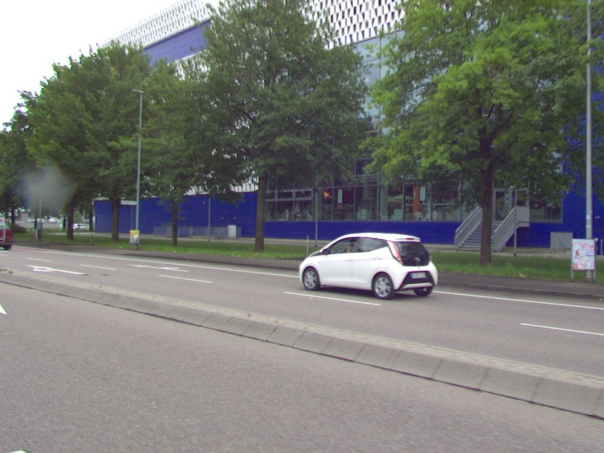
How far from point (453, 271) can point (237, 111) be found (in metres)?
24.1

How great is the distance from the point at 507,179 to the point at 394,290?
1782cm

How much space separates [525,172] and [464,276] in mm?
17211

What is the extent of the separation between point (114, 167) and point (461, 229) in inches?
1026

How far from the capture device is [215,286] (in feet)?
48.1

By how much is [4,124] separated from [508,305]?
52.7 meters

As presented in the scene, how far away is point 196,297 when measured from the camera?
1189 cm

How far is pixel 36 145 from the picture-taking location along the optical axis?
47084mm

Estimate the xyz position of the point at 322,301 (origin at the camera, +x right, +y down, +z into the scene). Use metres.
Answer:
(0.47, 1.51, 11.60)

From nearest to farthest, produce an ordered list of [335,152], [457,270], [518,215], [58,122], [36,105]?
[457,270], [335,152], [518,215], [58,122], [36,105]

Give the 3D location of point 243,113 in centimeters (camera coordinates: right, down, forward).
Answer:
(-325, -632, 3223)

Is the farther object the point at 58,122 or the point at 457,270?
the point at 58,122

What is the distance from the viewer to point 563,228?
33528 millimetres

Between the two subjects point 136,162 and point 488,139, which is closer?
point 488,139

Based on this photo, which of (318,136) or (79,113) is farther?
(79,113)

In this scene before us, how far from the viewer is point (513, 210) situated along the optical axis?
33759 mm

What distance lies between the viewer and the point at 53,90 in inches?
1837

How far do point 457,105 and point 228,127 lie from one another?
1965 cm

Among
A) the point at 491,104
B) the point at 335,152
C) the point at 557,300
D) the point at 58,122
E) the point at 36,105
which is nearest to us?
the point at 557,300

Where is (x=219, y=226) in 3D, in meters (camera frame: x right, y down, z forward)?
(-8.89, -0.04, 62.59)

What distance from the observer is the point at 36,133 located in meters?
48.0

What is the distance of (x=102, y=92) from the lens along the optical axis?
46182mm

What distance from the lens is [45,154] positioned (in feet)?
144
